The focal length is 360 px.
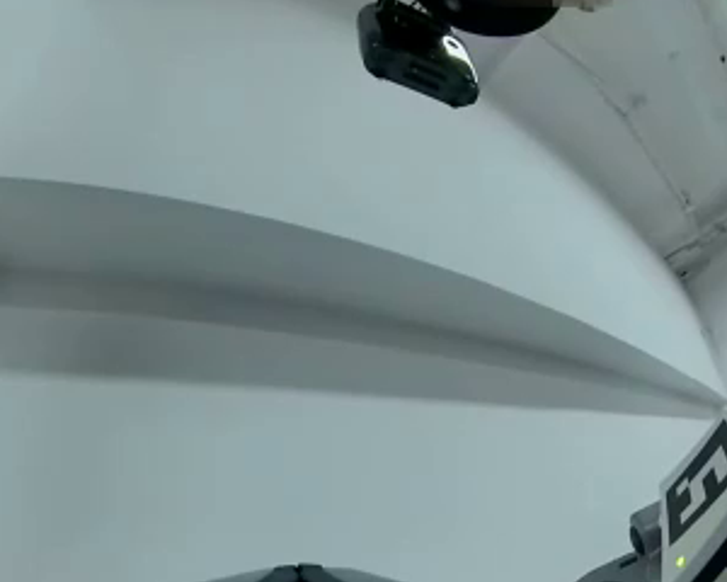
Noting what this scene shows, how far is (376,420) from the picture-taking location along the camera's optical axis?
52.1cm

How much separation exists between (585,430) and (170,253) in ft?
3.390

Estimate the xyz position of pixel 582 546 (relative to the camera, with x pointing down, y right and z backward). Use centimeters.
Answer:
(53.4, 53.1, -65.7)

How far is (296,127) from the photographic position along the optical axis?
56.7 centimetres

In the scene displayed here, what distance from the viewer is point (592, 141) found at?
2363 millimetres

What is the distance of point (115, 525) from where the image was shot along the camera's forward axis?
261 millimetres

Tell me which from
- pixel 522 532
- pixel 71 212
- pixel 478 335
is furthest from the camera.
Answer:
pixel 478 335

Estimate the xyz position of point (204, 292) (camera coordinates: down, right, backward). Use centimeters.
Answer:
(-0.5, -21.8, -48.1)

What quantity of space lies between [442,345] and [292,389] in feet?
1.103

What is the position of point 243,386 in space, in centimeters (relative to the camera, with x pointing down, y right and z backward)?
(11.9, -15.2, -43.5)

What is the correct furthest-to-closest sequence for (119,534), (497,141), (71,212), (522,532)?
(497,141), (522,532), (71,212), (119,534)

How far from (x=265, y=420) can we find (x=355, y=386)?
157mm

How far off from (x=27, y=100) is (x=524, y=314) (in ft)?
2.826

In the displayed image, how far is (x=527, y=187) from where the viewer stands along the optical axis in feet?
3.562

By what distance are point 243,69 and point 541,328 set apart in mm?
775

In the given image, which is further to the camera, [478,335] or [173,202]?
[478,335]

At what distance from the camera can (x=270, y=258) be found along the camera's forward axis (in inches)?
18.43

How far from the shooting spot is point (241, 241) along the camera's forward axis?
1.421 ft

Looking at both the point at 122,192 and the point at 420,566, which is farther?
the point at 420,566

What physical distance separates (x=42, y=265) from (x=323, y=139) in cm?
44.7

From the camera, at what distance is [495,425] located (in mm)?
669

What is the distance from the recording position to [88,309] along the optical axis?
1.232 ft
